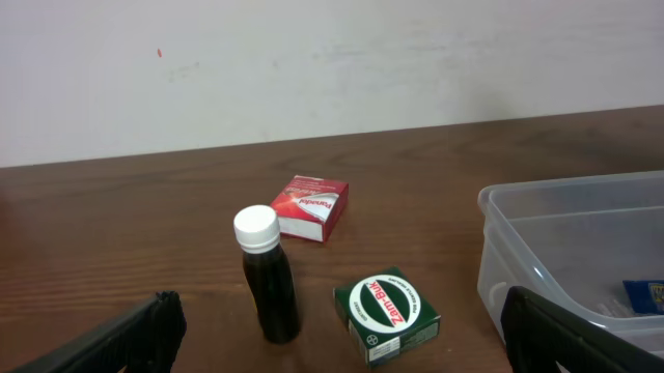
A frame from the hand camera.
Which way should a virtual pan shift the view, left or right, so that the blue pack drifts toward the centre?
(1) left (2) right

(2) right

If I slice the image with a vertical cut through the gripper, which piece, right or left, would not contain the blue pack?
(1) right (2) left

(2) left

